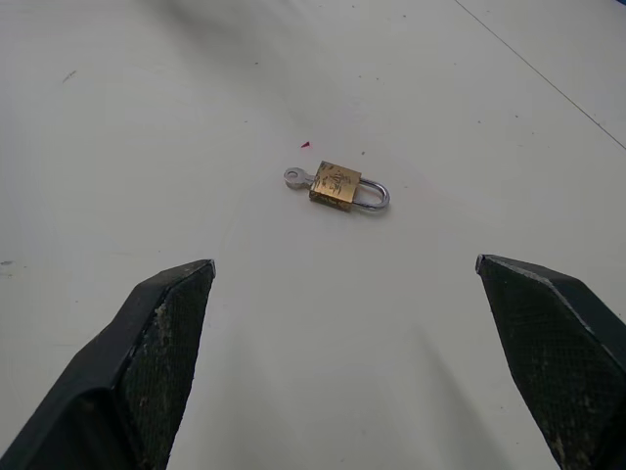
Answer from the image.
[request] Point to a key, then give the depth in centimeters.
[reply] <294, 178>, 21.2 centimeters
